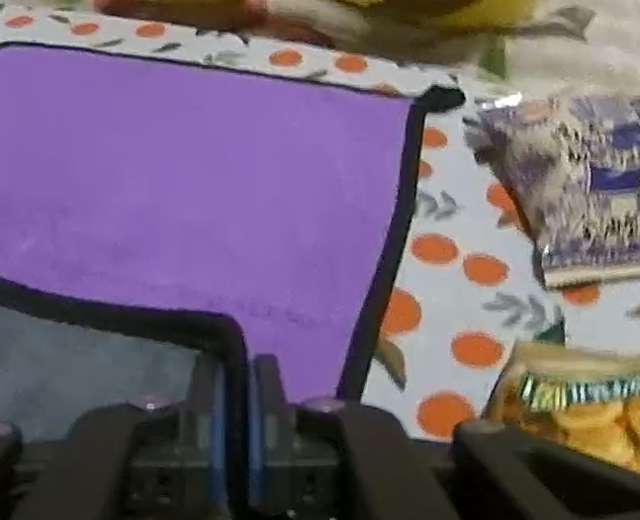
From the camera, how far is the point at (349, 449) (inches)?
3.6 in from the camera.

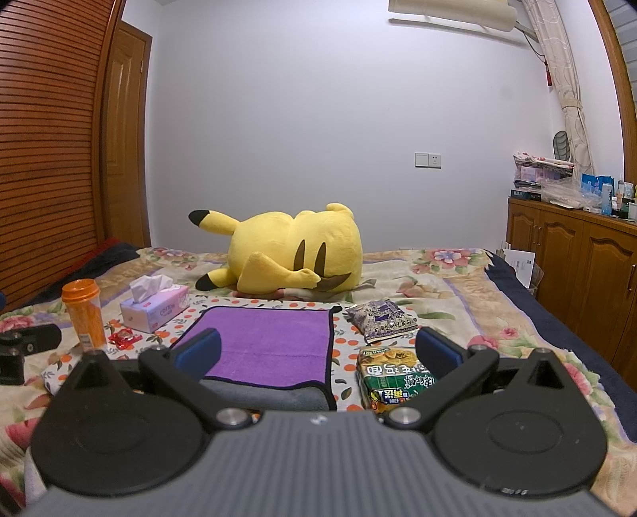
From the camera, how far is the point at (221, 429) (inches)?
2.0 in from the camera.

